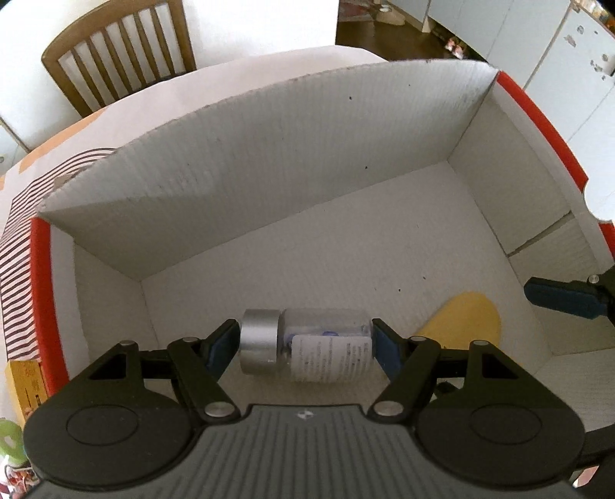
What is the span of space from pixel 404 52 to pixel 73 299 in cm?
215.6

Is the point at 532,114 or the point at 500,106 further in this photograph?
the point at 500,106

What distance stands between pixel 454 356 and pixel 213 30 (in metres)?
1.05

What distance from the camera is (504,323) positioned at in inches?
7.02

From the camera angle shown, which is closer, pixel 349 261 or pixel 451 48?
pixel 349 261

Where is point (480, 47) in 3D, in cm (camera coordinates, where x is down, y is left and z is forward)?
(-137.8, -116.7, 125.6)

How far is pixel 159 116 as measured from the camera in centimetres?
24.3

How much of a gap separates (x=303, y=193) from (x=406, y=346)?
0.388ft

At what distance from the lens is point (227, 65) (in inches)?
10.79

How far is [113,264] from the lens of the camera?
0.488ft

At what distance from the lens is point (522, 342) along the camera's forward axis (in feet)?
0.56

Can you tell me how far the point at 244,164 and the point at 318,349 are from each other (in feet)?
0.32

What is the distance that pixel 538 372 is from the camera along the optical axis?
0.16 meters

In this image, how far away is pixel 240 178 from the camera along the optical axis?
14.6cm

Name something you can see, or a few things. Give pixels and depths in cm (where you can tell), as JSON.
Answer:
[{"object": "red-striped cloth", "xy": [20, 246]}, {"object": "white cardboard box", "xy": [270, 152], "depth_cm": 14.0}]

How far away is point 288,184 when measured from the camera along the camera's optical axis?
6.70 inches

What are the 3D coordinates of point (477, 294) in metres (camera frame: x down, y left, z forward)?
(0.026, -0.118, 0.170)

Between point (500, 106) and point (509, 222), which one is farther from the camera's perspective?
point (509, 222)
